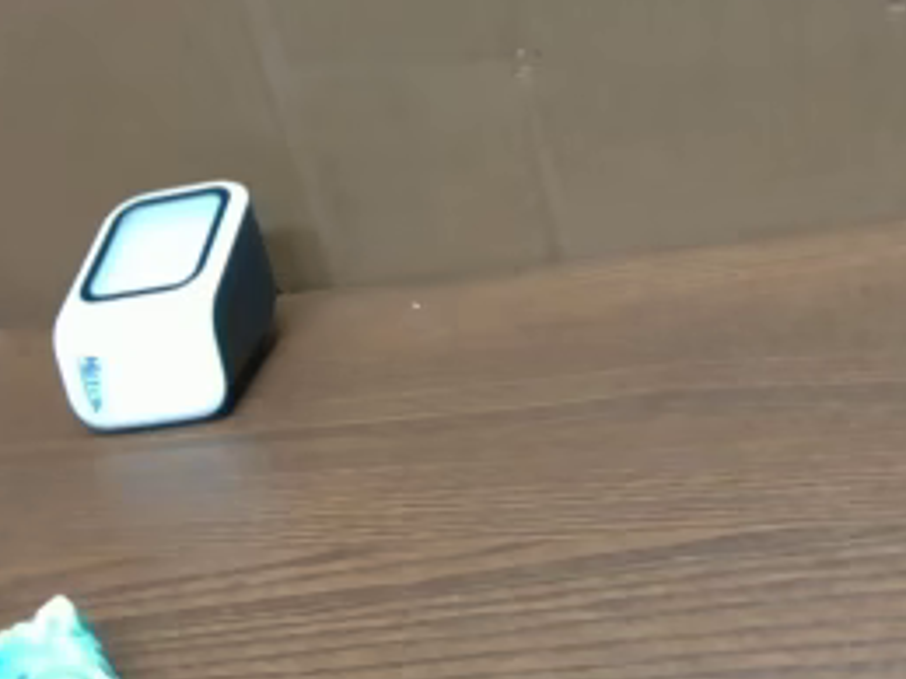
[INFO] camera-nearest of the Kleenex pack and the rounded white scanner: The Kleenex pack
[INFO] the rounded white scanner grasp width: 11.7 centimetres
